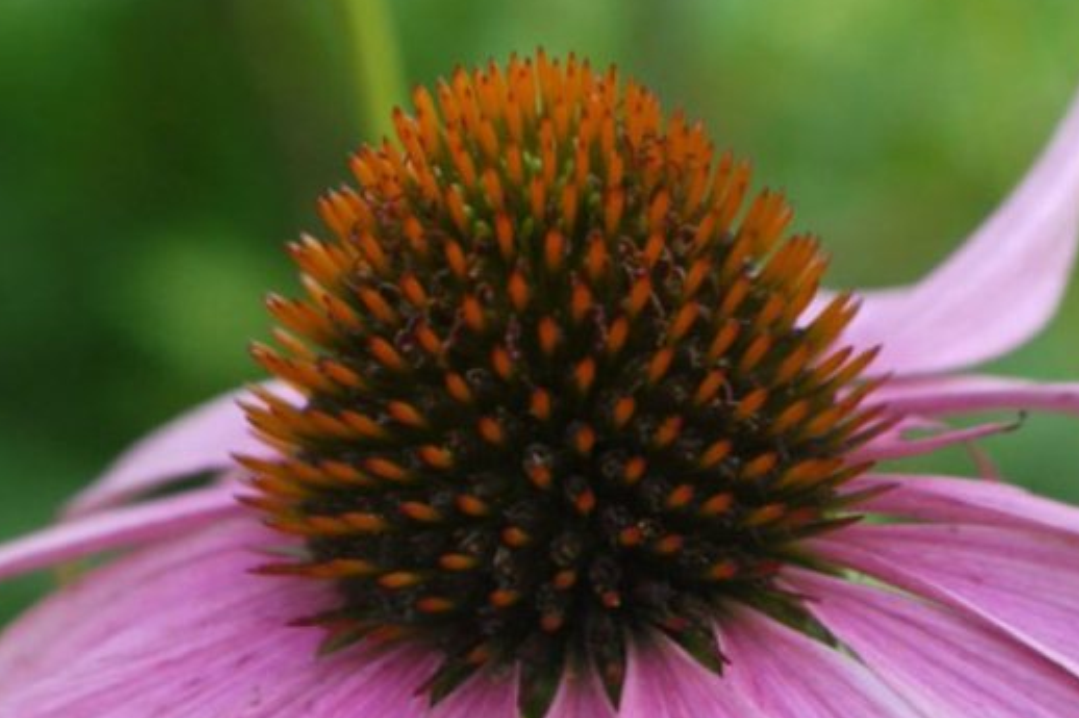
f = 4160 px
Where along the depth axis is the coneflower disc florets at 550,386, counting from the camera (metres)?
0.234
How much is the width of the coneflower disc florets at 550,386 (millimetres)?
34
